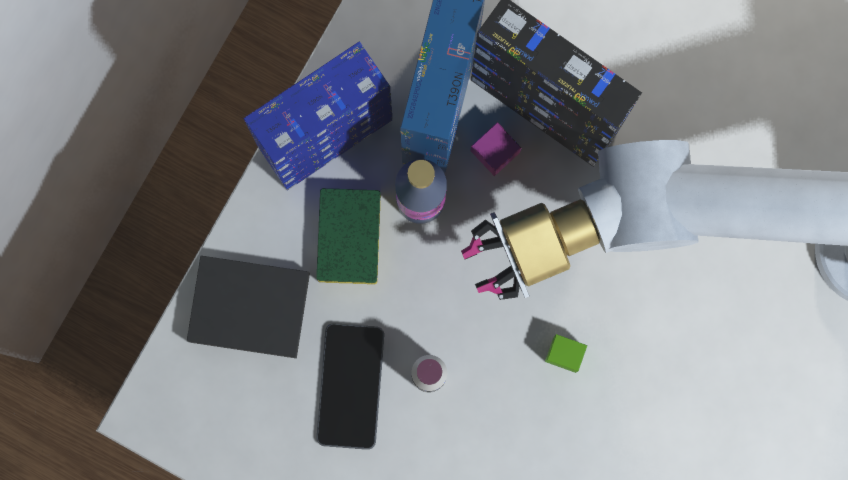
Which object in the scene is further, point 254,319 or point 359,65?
point 254,319

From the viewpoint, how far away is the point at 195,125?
3.414 m

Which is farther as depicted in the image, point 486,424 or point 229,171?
point 229,171

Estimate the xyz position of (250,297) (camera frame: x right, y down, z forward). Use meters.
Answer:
(-0.210, 0.070, 2.432)

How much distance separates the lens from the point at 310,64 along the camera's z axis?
8.172ft

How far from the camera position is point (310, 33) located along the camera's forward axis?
3.431 metres

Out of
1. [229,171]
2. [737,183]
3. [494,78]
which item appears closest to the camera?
[737,183]

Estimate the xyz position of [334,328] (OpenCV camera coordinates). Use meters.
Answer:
(-0.109, 0.108, 2.447)

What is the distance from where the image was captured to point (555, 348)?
2.408 meters

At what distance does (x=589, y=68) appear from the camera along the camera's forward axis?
219.9 cm

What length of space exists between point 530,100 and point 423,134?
0.196 meters

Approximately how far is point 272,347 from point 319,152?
248 mm

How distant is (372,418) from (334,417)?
4.6cm

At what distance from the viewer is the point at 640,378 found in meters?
2.450

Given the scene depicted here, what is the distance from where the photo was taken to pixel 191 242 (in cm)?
339.2

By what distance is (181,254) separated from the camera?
11.122ft

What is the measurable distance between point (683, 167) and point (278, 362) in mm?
554
